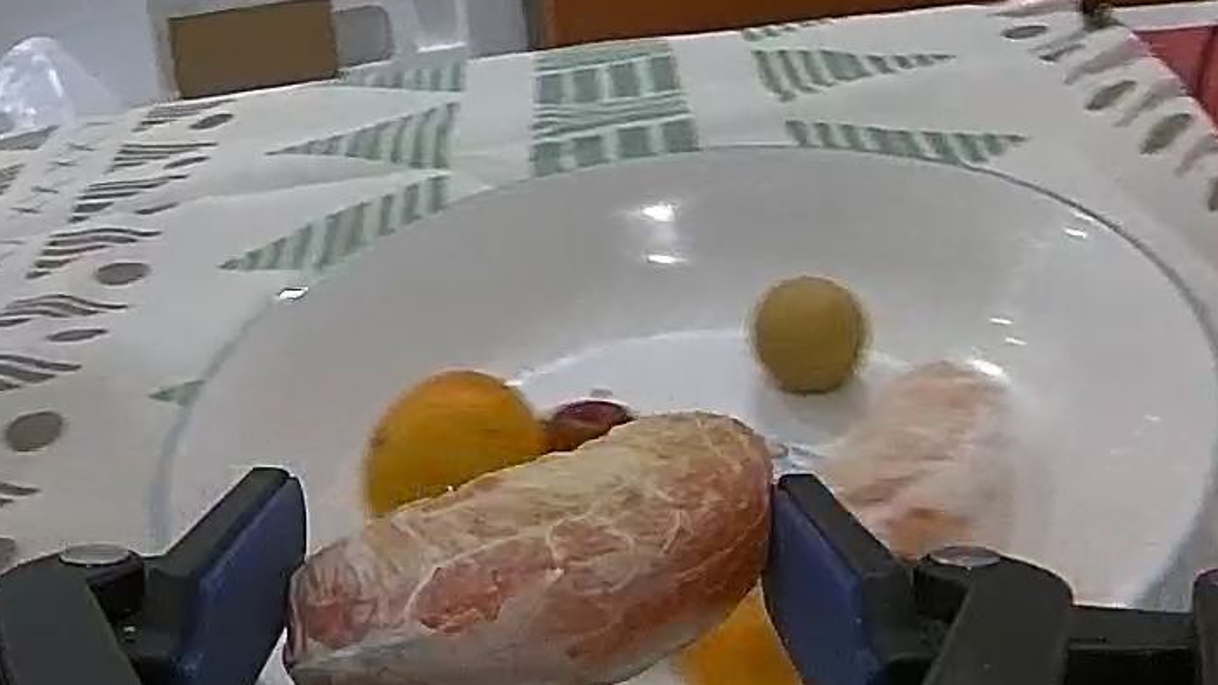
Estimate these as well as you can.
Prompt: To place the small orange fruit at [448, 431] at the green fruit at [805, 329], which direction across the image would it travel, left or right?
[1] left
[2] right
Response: [2] right

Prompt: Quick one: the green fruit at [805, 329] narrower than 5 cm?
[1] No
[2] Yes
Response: [2] Yes

